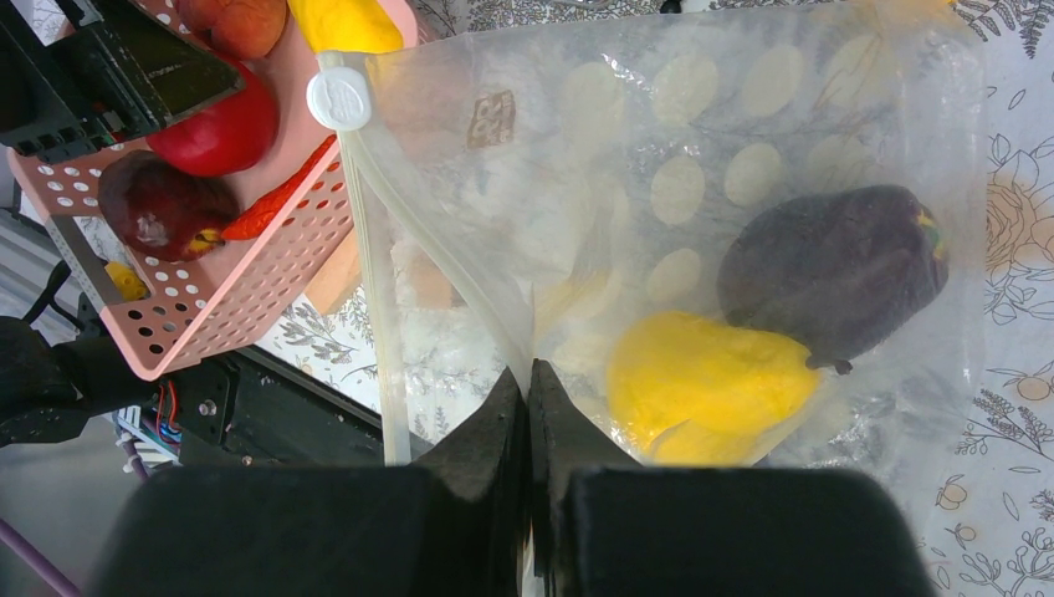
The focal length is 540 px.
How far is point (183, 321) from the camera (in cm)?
38.7
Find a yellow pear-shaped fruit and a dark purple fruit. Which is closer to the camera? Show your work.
Yellow pear-shaped fruit: at (702, 374), depth ≈ 21.6 cm
Dark purple fruit: at (834, 266), depth ≈ 25.2 cm
Depths: 21.6 < 25.2
Closer to the camera: yellow pear-shaped fruit
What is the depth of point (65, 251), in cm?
36.3
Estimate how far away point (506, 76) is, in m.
0.287
